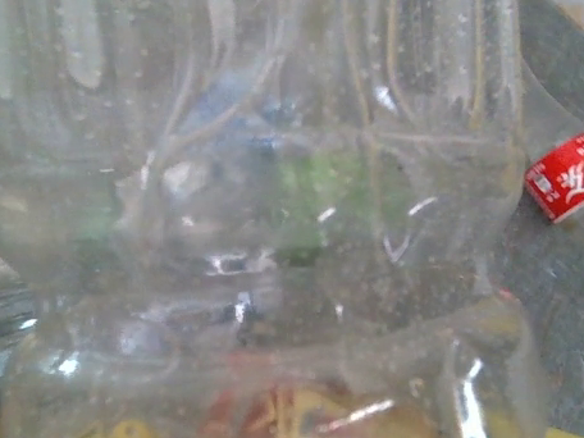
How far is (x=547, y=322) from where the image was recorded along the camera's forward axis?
0.377 meters

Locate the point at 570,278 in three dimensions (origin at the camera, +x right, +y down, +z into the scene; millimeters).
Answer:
(224, 48, 402)

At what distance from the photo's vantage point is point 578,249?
0.419 m

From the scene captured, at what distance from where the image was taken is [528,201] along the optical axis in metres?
0.431

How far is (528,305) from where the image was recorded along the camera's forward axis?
1.250 ft

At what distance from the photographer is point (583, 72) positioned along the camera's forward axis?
1.768ft

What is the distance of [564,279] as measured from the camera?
0.400 meters

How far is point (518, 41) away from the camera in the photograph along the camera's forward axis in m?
0.535

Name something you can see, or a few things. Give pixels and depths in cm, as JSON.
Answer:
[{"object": "red-labelled bottle", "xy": [583, 187], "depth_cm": 38.1}]

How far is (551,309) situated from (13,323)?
1.197ft

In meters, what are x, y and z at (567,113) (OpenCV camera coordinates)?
(0.270, -0.103, 0.500)

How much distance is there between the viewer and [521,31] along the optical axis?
21.53 inches
